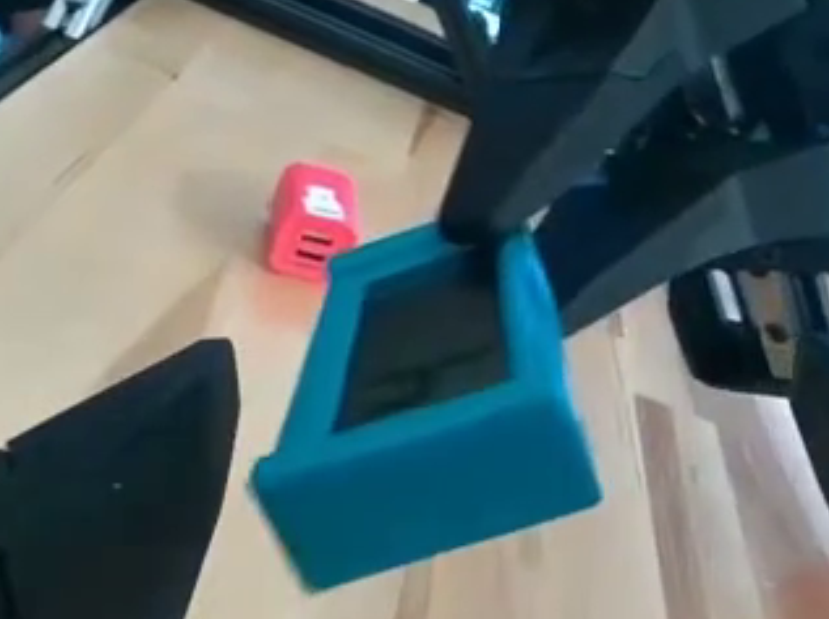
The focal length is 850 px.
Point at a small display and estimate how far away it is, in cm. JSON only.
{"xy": [427, 356], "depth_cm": 10.9}
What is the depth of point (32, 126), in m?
0.372
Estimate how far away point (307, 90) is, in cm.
50.8
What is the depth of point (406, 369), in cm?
10.8
